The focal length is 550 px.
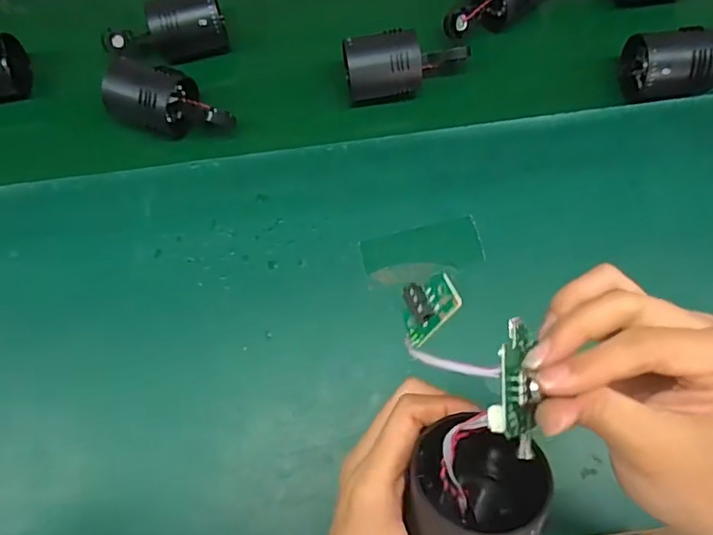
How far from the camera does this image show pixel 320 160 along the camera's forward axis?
1.629 ft

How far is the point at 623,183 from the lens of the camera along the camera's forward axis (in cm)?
47.7

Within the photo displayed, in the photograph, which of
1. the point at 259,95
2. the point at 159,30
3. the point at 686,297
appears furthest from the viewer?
the point at 259,95

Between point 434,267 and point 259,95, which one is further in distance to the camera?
point 259,95

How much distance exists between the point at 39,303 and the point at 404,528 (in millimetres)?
376

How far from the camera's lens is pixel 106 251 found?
18.75 inches

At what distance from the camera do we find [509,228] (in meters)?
0.466

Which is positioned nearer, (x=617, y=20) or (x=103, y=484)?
(x=103, y=484)

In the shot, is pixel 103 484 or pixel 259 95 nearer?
pixel 103 484

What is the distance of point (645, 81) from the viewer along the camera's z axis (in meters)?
0.494

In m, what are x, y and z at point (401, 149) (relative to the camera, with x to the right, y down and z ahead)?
(0.041, -0.107, 0.499)

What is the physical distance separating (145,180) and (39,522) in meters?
0.286

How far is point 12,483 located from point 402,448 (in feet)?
1.110

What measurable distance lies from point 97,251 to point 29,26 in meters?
0.305

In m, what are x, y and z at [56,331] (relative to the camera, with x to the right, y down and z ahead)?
(-0.246, 0.052, 0.449)

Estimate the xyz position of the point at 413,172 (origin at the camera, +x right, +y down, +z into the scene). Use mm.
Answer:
(51, -86, 494)

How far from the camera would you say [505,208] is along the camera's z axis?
0.472 metres

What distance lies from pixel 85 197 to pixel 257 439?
0.877 feet

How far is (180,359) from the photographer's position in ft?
1.440

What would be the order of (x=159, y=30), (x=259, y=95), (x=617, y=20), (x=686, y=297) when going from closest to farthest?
(x=686, y=297), (x=159, y=30), (x=617, y=20), (x=259, y=95)

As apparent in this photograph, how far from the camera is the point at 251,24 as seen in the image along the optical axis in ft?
3.540

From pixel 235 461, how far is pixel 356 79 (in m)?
0.336

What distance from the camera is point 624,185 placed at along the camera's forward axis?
1.561 ft
